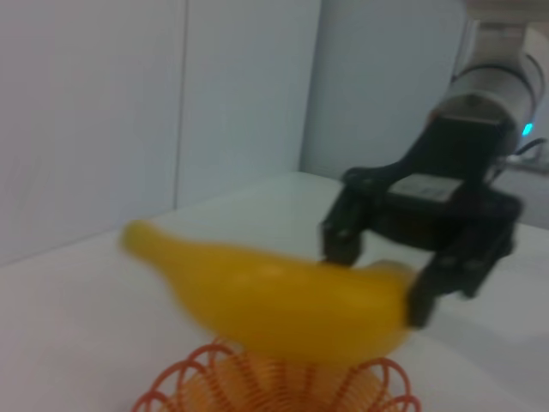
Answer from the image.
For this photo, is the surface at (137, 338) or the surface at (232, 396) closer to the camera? That would be the surface at (232, 396).
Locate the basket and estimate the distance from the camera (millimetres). (274, 387), 351 mm
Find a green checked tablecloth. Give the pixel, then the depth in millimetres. The camera can't see the green checked tablecloth from here.
